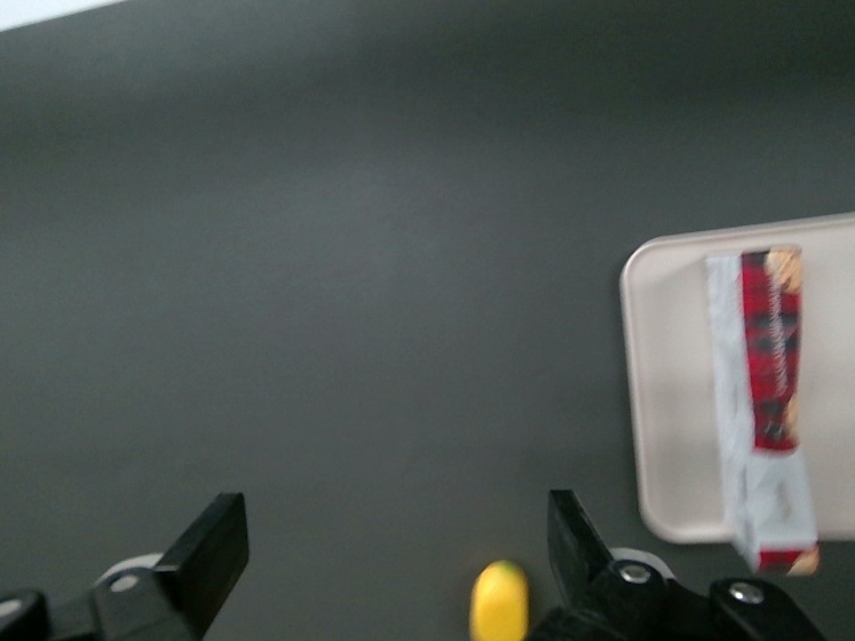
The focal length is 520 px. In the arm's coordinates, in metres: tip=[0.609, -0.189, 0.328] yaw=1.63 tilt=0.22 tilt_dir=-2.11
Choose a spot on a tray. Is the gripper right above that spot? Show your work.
Tray: at (675, 387)
Going straight down, the gripper lands at: (479, 367)
Offset right in the picture ≈ 0.170 m
Offset up in the picture ≈ -0.017 m
Picture right, in the arm's axes = (cos(yaw), sin(yaw)) = (cos(1.63), sin(1.63)) = (-0.059, 0.998)
Picture up, in the arm's axes = (-sin(yaw), cos(yaw)) = (-0.998, -0.059)
Move = offset right × picture right + offset up × picture up = 0.170 × (-0.059, 0.998) + (-0.017) × (-0.998, -0.059) = (0.007, 0.171) m
Goal = tip + move = (0.609, -0.189) + (0.007, 0.171) = (0.616, -0.018) m
Distance to move = √(0.007² + 0.171²) = 0.171 m
Lined up (within 0.02 m)? 0.171 ≥ 0.02, so no
